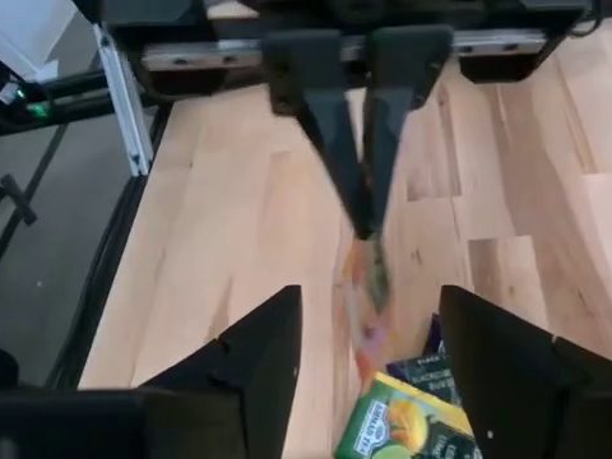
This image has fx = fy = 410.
Does the camera see the surface at (297, 87) from a shorter distance than the surface at (474, 166)? (Y/N) Answer: Y
Does the camera see the surface at (273, 411) from a shorter distance than the surface at (342, 333)? (Y/N) Answer: Y
Does the camera see the surface at (9, 341) from a shorter distance than the surface at (14, 200)? (Y/N) Answer: Y
How far from the camera would you say the surface at (135, 279) is? (Unit: centimeters) Answer: Approximately 38.2 cm.
Can you estimate how far the surface at (9, 341) is from the surface at (474, 166)? (Unit: centimeters) Answer: That's roughly 165.7 cm.
How far is the surface at (14, 200) to the surface at (297, 87)? (Unit: centimeters) Answer: Roughly 210.5 cm in a straight line.
